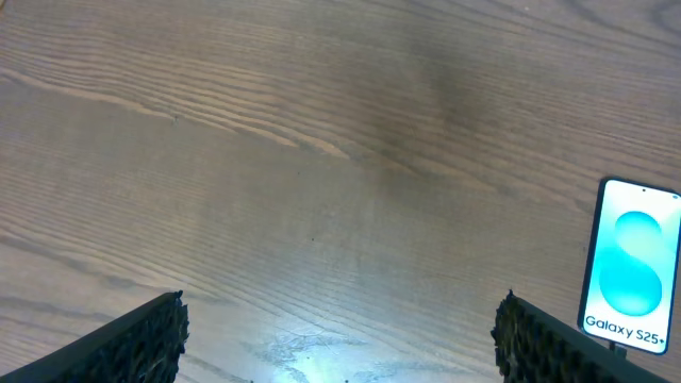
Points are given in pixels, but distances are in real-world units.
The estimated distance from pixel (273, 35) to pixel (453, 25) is 8.5 inches.
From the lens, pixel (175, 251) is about 15.0 inches away.
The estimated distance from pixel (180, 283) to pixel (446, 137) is 13.0 inches.
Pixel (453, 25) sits 16.0 inches from the camera.
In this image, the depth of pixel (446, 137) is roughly 14.9 inches.
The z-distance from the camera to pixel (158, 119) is 16.3 inches.
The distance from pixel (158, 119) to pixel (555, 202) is 18.0 inches.
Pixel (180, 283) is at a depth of 14.7 inches.
